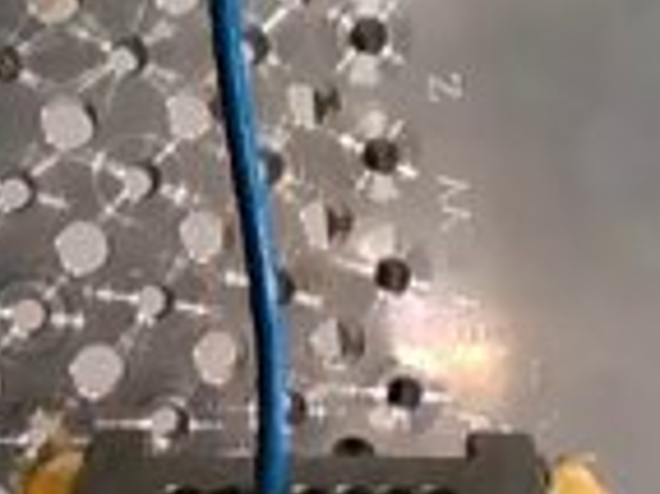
Q: Check whether the distance from the camera to the surface at [297, 316] is below 13 cm.
[a] Yes [b] No
A: b
Q: depth of the surface at [177, 450]
[a] 22.1 cm [b] 12.1 cm [c] 40.4 cm
A: a
Q: Range to the surface at [413, 2]?
[a] 23.5 cm [b] 46.4 cm
A: a
Q: Distance, the surface at [413, 2] to the surface at [297, 237]?
[a] 9.3 cm [b] 4.4 cm
A: b
Q: How far does the surface at [302, 293] lie from the point of view of this shot?
[a] 43.6 cm [b] 82.9 cm [c] 22.9 cm
A: c
Q: Can you measure the surface at [537, 191] to the surface at [177, 450]?
[a] 7.5 cm [b] 5.1 cm
A: a
Q: depth from camera for the surface at [196, 25]
[a] 12.3 cm [b] 22.6 cm
A: b
